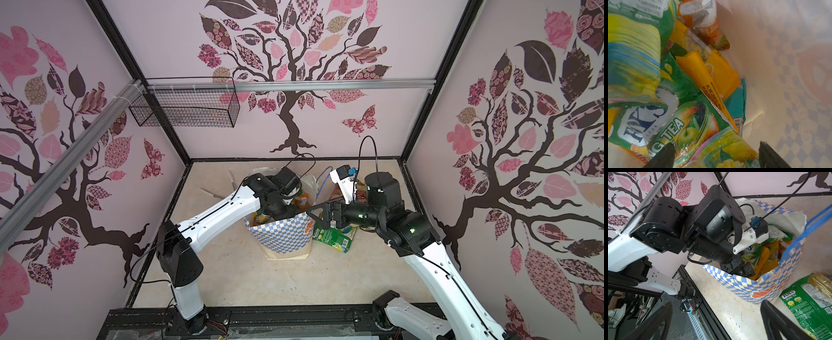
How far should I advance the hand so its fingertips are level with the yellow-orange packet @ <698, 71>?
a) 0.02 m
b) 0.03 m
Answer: b
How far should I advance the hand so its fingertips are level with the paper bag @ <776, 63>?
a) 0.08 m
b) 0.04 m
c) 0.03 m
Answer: a
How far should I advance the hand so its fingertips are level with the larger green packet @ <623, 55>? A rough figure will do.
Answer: 0.01 m
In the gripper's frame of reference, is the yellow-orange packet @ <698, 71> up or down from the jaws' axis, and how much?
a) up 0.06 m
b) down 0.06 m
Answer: a
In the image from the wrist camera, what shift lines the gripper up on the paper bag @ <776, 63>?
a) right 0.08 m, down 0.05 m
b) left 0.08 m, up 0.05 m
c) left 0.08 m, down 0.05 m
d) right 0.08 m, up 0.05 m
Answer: d
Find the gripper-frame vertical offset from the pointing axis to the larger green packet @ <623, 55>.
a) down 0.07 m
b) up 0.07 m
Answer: b
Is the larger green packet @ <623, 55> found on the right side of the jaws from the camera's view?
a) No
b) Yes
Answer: a
